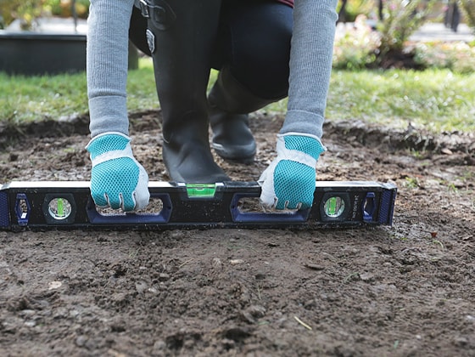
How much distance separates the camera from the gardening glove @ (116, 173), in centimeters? It's roughly 126.1 cm from the lens.
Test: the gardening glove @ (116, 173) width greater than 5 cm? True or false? true
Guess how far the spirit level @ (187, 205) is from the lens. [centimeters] Estimated at 136.0 cm.
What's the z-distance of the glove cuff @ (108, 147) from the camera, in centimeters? About 128.1 cm.
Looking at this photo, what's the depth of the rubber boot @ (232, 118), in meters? That's 1.792 m.
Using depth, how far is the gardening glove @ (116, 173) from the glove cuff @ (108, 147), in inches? ~1.8 in
